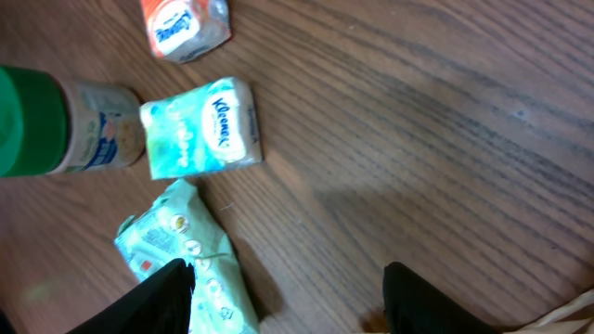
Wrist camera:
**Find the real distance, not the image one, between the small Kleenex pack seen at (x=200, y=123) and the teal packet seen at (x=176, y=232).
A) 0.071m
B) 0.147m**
A

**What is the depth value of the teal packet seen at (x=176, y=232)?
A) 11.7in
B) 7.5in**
B

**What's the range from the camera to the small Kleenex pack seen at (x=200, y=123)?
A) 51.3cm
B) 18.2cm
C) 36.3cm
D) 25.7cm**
B

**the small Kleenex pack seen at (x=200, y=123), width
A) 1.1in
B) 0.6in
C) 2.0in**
C

